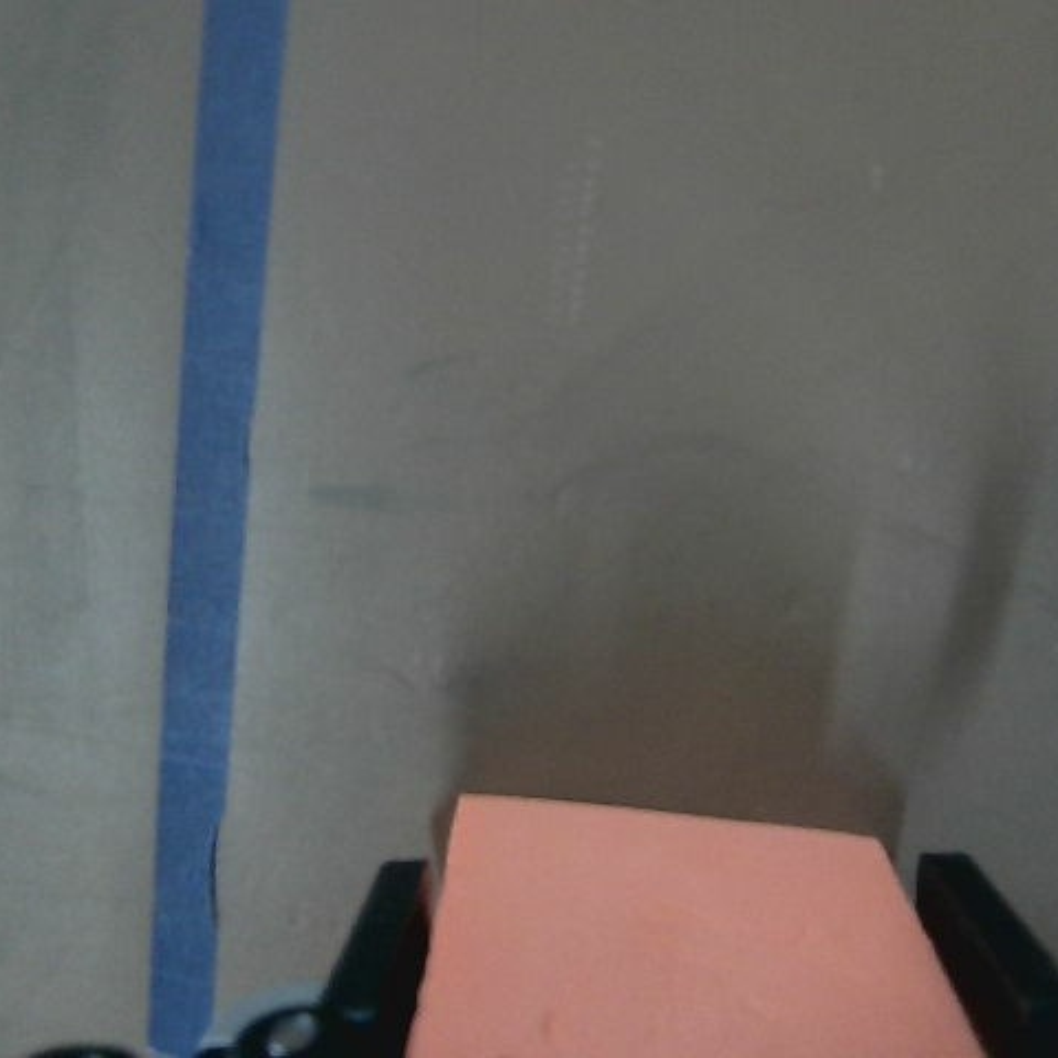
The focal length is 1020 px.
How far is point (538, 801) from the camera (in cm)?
15.3
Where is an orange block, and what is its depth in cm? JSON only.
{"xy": [598, 931], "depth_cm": 12.9}
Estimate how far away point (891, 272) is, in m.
0.133
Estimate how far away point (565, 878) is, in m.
0.138
